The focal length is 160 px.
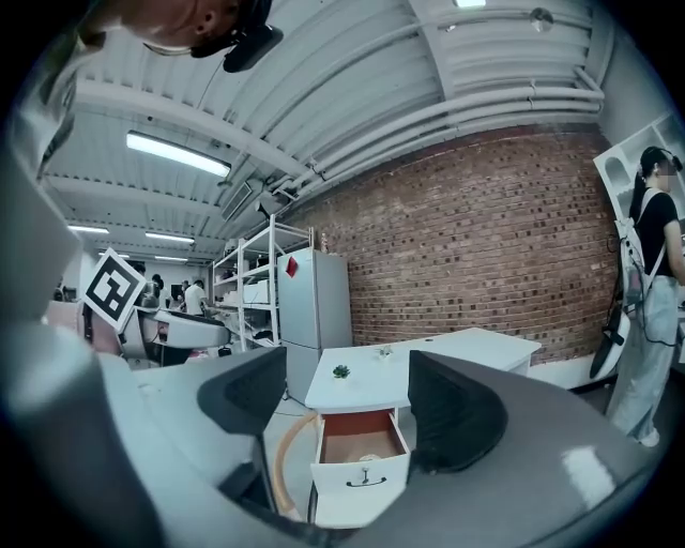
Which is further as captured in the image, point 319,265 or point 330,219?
point 330,219

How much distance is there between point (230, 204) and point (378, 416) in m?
3.23

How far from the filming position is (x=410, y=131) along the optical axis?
1145 millimetres

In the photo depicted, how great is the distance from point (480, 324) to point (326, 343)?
4.161 ft

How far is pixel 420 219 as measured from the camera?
4.454 feet

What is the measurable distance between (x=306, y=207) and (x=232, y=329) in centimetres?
225.5

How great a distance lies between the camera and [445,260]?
1.22 m

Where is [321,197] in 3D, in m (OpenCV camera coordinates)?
(-0.317, -1.034, 2.128)

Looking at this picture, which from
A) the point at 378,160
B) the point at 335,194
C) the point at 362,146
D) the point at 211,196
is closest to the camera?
the point at 362,146

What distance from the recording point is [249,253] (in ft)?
7.78

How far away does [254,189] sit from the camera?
199.1 cm

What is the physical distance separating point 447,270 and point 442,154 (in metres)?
1.13

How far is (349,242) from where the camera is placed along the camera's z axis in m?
1.80

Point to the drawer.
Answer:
[361,472]

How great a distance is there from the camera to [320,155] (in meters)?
1.84

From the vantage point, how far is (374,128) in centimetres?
145.3

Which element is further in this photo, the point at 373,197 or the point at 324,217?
the point at 324,217

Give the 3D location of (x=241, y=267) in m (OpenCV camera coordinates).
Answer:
(-1.521, -0.065, 2.152)
